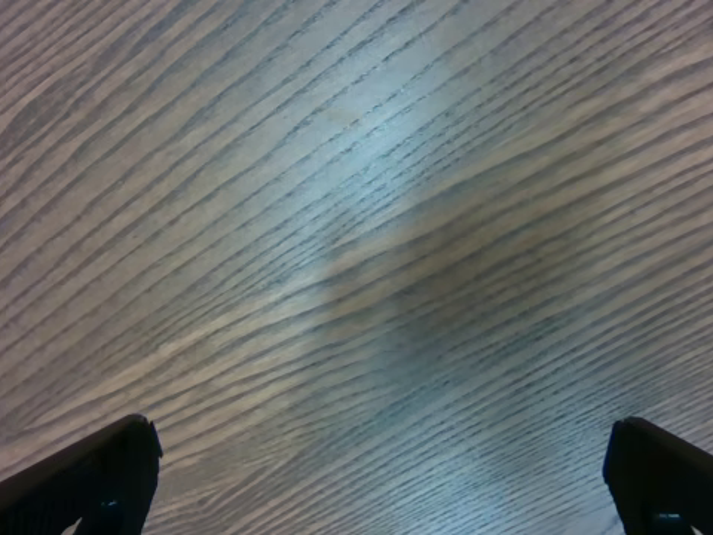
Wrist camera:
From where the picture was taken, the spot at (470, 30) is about 0.18 metres away.
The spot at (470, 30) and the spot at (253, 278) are 0.13 metres apart.
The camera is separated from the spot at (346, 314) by 0.21 metres.
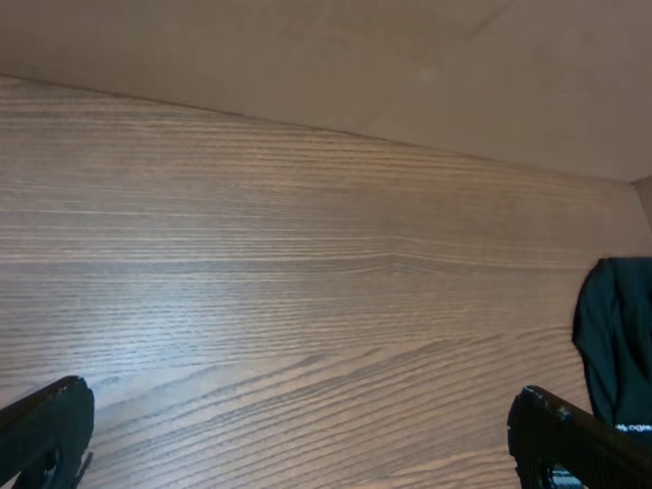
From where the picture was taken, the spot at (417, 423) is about 0.46 metres away.
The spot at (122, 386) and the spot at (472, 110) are 0.46 metres apart.
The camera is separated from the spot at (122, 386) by 0.33 metres.
